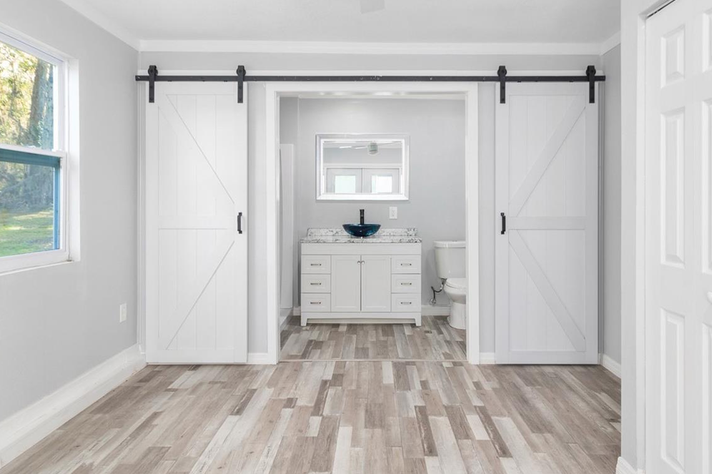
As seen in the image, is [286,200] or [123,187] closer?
[123,187]

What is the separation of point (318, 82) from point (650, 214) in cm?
260

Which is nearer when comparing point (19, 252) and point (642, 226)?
point (642, 226)

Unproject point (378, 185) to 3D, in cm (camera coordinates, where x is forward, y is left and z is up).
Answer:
(563, -26, 60)

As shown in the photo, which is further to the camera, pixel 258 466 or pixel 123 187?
pixel 123 187

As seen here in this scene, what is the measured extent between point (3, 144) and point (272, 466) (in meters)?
2.09

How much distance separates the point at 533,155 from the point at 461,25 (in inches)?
44.7

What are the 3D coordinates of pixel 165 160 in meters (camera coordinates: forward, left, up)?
(3.85, 1.46, 0.59)

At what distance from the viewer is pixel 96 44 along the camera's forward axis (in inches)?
128

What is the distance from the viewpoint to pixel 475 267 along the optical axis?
386 cm

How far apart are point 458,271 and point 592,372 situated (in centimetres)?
187

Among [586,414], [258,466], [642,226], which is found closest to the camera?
[642,226]

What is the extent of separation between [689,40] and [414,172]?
3.91 metres

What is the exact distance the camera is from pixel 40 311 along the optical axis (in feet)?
9.09

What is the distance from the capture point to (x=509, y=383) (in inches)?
137

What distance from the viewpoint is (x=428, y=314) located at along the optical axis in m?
5.58

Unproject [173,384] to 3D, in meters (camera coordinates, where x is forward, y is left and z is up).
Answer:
(3.54, 1.26, -1.02)

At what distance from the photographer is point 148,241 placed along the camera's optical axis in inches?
153

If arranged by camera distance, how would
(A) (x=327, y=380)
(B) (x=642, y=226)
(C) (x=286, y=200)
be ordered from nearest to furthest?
(B) (x=642, y=226)
(A) (x=327, y=380)
(C) (x=286, y=200)

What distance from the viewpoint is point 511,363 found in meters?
3.88

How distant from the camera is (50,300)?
285 cm

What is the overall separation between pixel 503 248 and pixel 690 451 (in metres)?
2.12

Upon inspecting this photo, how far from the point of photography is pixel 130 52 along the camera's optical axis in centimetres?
370
